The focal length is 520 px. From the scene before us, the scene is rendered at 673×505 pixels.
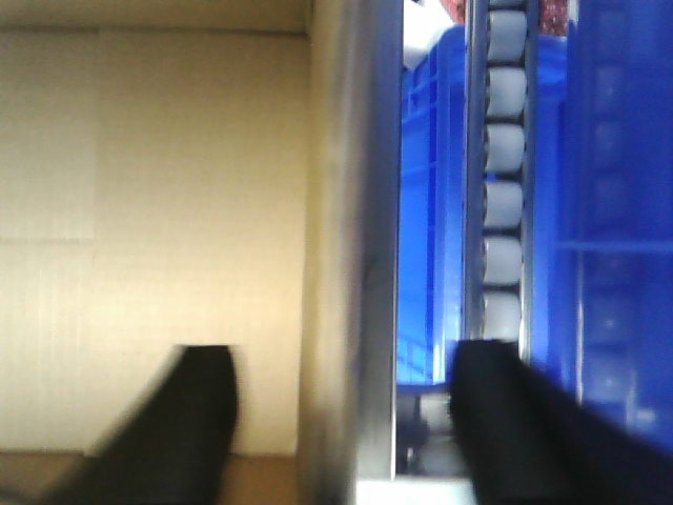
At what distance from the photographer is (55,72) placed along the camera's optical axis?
308mm

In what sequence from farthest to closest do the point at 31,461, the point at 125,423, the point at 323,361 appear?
the point at 31,461
the point at 323,361
the point at 125,423

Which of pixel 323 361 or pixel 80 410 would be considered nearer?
pixel 323 361

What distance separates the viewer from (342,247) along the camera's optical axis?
10.5cm

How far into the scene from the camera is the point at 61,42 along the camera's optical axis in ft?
1.020

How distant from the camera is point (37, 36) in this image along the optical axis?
0.311 m

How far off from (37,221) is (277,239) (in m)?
0.139

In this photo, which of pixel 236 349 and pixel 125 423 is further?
pixel 236 349

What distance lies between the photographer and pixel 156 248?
0.303 m

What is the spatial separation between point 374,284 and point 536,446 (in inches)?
9.04

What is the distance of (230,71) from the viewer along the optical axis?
1.000 feet

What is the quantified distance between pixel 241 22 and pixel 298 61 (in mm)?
38

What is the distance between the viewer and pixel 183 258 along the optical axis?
0.302 meters

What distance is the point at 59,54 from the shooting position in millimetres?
309

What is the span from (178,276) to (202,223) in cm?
3.4

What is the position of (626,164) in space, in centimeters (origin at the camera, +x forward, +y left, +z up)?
(28.8, -16.0, 3.9)

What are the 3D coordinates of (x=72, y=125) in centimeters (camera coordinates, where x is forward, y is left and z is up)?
(30.7, 15.4, 6.5)

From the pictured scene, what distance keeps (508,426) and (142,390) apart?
0.264 metres

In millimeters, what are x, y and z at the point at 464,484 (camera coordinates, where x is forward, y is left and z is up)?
(311, -77, -148)

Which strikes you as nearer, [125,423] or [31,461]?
[125,423]

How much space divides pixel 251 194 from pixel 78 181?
0.101 m

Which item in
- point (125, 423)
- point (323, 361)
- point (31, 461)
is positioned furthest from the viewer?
point (31, 461)

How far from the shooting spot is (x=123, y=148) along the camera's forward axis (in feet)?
1.002
